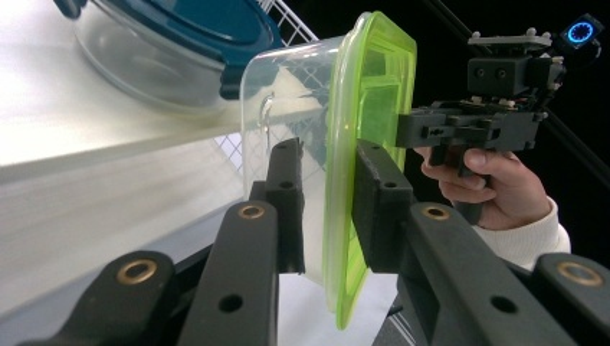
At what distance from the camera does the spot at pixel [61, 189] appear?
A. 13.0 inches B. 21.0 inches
A. 13.0 inches

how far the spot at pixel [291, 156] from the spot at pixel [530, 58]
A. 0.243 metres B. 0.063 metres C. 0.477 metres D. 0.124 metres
A. 0.243 metres

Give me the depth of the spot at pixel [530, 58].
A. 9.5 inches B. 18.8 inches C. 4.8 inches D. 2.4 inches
A. 9.5 inches

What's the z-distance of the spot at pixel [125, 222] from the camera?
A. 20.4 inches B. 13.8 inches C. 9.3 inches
B. 13.8 inches

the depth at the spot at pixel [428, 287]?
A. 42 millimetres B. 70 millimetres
B. 70 millimetres

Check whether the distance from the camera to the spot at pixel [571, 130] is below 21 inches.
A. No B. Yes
A. No

